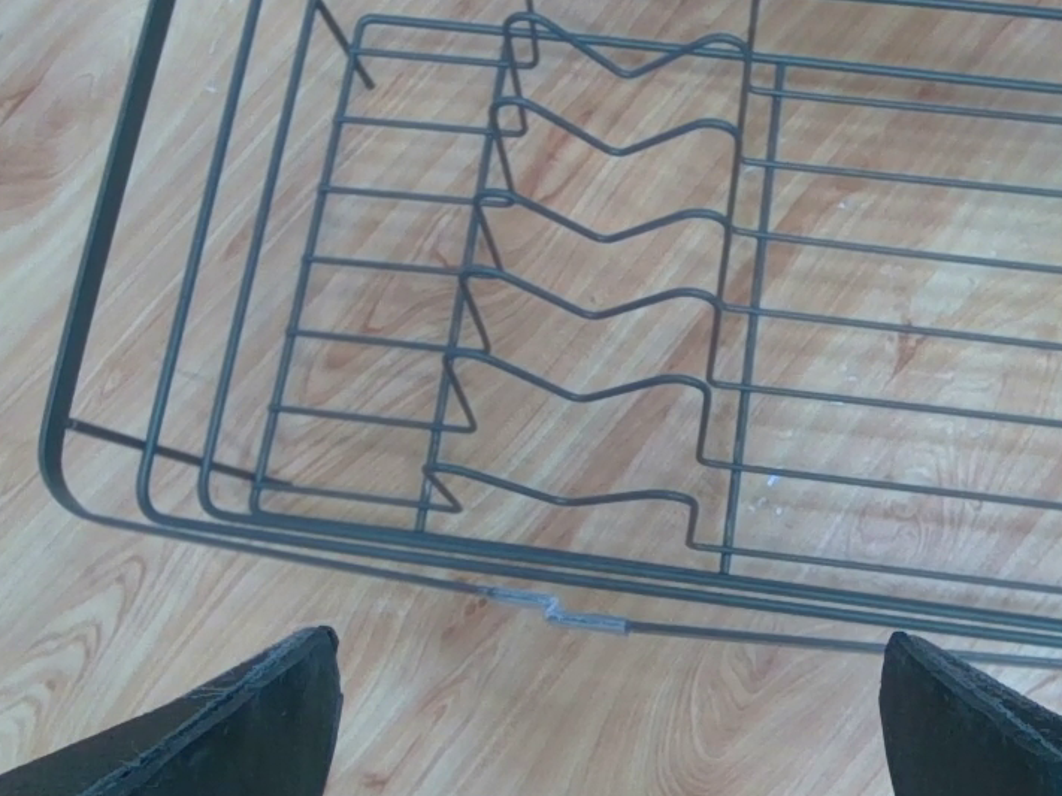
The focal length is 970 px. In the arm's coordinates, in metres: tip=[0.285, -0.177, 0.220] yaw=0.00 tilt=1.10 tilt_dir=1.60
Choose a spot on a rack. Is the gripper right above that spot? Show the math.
Rack: pixel (769, 332)
Where the gripper would land: (649, 723)
Gap right in the picture ≈ 0.048 m
Gap up in the picture ≈ 0.150 m
Picture right, in the arm's axes = (cos(yaw), sin(yaw)) = (cos(0.00), sin(0.00)) = (1.000, 0.000)
Picture up, in the arm's axes = (-sin(yaw), cos(yaw)) = (0.000, 1.000)
Move = gap right × picture right + gap up × picture up = 0.048 × (1.000, 0.000) + 0.150 × (0.000, 1.000) = (0.048, 0.150) m
New position = tip + move = (0.285, -0.177) + (0.048, 0.150) = (0.333, -0.027) m
Distance to move = √(0.048² + 0.150²) = 0.157 m
Lined up (within 0.02 m)? 0.157 ≥ 0.02, so no
